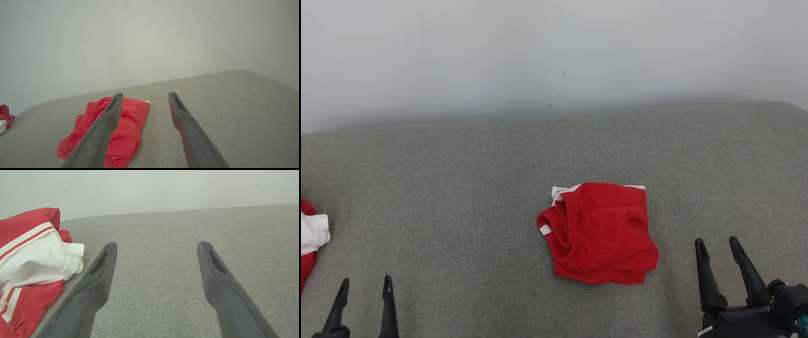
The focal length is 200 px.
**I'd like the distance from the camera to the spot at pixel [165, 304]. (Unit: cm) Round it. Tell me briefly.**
Roughly 24 cm.

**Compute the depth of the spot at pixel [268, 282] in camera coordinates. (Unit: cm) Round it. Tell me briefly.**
Approximately 24 cm.

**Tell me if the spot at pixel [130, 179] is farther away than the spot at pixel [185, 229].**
Yes.

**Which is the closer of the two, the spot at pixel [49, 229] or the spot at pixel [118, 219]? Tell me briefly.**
The spot at pixel [49, 229] is nearer the lens.

